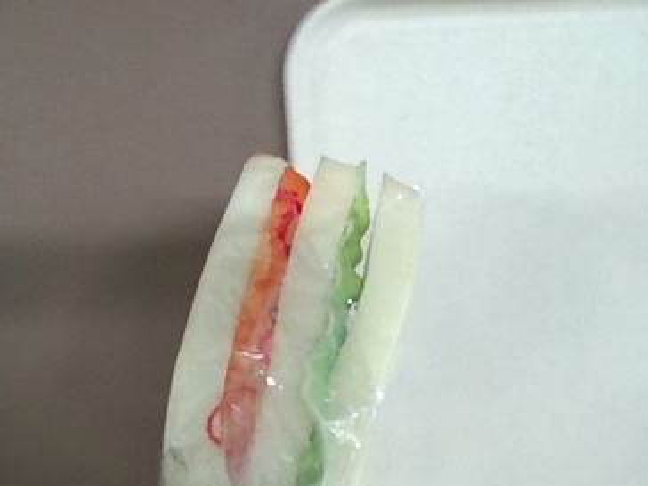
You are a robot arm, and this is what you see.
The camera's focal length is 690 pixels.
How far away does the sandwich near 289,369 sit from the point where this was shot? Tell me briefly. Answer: The depth is 5.9 inches.
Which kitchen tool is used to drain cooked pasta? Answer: A colander
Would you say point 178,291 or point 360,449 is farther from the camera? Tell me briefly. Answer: Point 178,291 is more distant.
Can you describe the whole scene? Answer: A sandwich in clear wrapping, with pale bread and layers of orange-red and green filling, stands out in the lower part of the view. Behind it, a white tray-like surface with a rounded corner fills the right side. The left side is a plain grey-brown surface.
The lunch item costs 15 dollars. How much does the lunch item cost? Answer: The lunch item costs 15 dollars.
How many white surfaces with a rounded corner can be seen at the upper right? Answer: There is one.
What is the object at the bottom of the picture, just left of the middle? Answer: A wrapped sandwich
